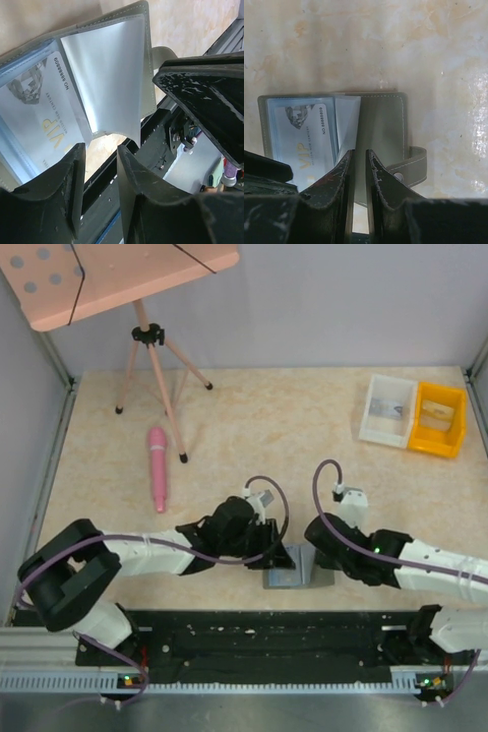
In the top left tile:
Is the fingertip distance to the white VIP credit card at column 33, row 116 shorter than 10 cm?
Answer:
Yes
